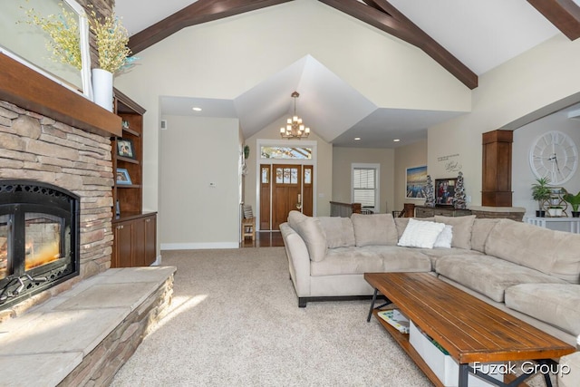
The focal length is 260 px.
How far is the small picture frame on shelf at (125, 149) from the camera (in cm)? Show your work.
Edge pixels: (125, 139), (125, 157)
Actual span ≈ 25.9 cm
Span in the image = 157 - 139 = 18 px
Depth = focal length * actual span / span in the image = 260 * 25.9 / 18 = 374.1 cm
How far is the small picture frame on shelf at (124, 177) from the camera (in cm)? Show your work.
Edge pixels: (124, 168), (124, 184)
Actual span ≈ 23.3 cm
Span in the image = 184 - 168 = 16 px
Depth = focal length * actual span / span in the image = 260 * 23.3 / 16 = 378.6 cm
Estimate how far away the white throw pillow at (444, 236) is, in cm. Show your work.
Edge pixels: (445, 224), (445, 248)
Actual span ≈ 31.1 cm
Span in the image = 248 - 224 = 24 px
Depth = focal length * actual span / span in the image = 260 * 31.1 / 24 = 336.9 cm
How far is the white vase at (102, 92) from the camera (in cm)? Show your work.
Edge pixels: (102, 69), (102, 107)
Actual span ≈ 35.9 cm
Span in the image = 107 - 69 = 38 px
Depth = focal length * actual span / span in the image = 260 * 35.9 / 38 = 245.6 cm
